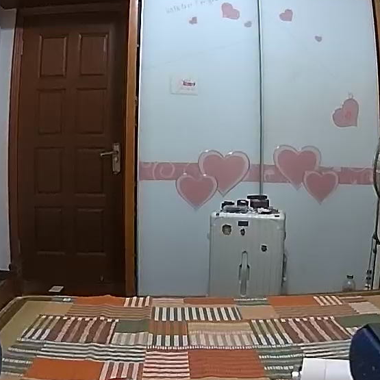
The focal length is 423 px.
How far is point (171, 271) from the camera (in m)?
2.360
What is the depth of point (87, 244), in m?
2.908
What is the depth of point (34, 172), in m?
2.863
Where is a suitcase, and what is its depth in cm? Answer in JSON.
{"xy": [246, 250], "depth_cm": 196.5}
